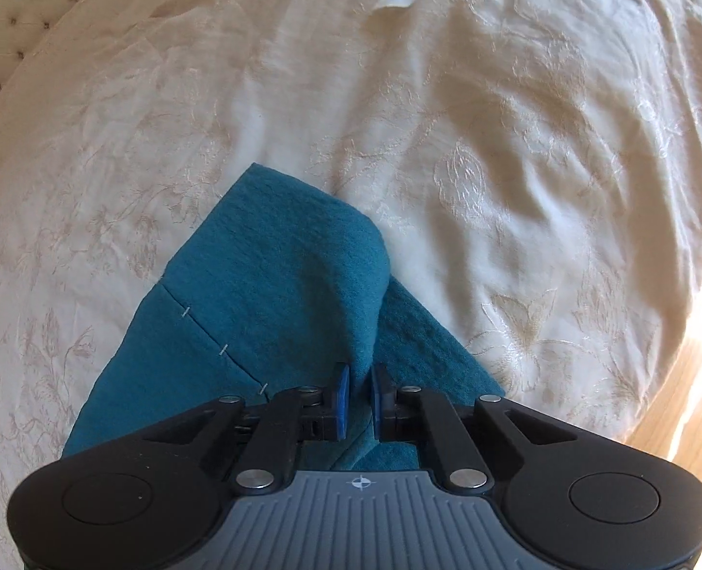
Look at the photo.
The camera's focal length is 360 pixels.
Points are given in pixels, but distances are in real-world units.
Query: Tell me how far it is between pixel column 386, row 236 and pixel column 202, row 38.
Result: roughly 350mm
Query: At what distance from the camera does pixel column 393, row 279 appear?
Result: roughly 212mm
Query: Depth of pixel column 606, row 356 from the viewer?
Result: roughly 201mm
Query: is pixel column 386, row 236 further away than 450mm from cam
Result: no
